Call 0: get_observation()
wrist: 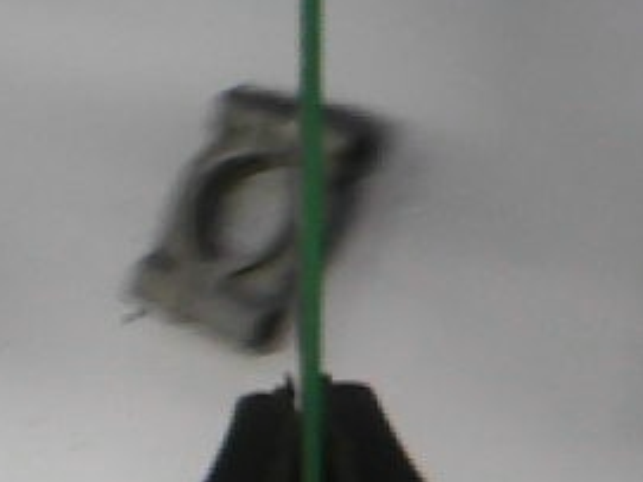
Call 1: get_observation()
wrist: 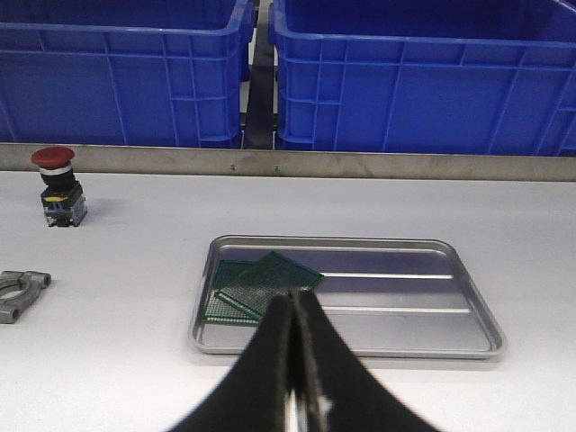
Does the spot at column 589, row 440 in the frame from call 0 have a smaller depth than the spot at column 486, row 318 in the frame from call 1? yep
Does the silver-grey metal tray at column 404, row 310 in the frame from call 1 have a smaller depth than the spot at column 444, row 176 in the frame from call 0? nope
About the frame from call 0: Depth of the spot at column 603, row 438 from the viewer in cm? 22.2 centimeters
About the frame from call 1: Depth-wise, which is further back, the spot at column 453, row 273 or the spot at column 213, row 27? the spot at column 213, row 27
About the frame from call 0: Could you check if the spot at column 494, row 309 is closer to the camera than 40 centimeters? yep
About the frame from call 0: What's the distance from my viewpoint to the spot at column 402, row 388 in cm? 24.3 centimeters
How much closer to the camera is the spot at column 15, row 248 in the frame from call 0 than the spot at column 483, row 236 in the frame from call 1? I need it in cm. 17.3 centimeters
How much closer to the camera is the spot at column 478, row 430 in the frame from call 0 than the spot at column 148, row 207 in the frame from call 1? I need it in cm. 27.2 centimeters
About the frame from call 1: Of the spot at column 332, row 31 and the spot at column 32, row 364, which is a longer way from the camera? the spot at column 332, row 31
